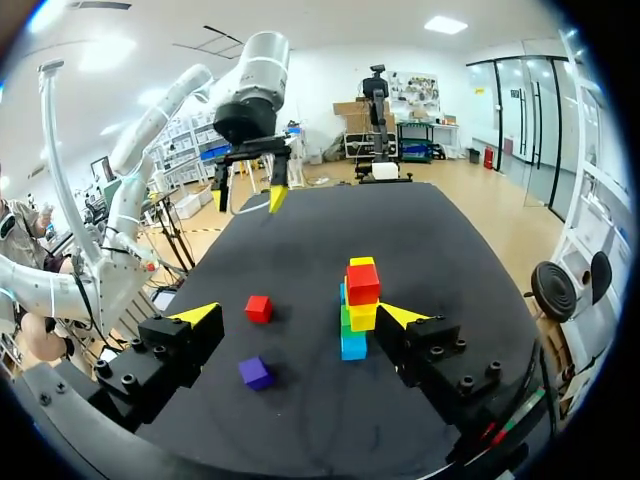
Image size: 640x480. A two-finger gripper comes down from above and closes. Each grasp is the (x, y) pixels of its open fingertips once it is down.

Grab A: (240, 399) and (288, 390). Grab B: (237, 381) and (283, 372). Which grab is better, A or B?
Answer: B

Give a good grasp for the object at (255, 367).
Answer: [[241, 382], [277, 368]]

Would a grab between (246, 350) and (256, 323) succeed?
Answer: No

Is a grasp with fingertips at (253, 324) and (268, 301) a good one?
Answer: Yes

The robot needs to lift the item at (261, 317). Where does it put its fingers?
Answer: [[254, 332], [267, 294]]

